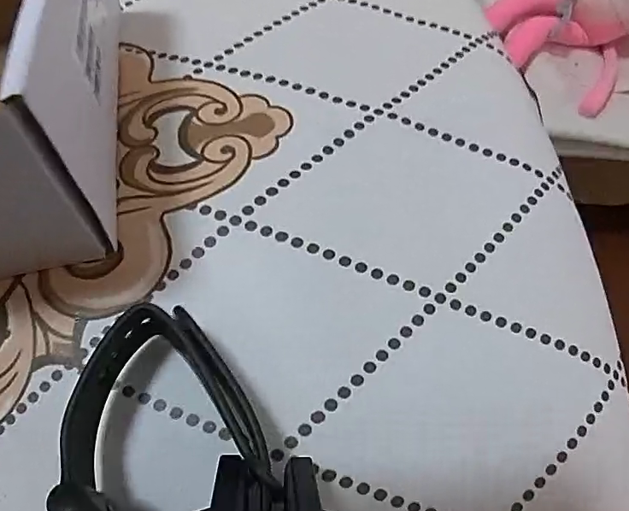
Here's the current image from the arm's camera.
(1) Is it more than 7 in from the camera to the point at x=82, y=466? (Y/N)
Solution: N.
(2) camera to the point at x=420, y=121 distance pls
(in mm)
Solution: Roughly 168 mm.
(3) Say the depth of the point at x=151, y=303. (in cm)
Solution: Roughly 13.1 cm.
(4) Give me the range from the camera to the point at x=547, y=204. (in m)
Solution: Roughly 0.158 m.
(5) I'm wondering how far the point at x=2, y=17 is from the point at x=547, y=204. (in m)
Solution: Roughly 0.211 m.
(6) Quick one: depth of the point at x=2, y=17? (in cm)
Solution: Roughly 16.8 cm.
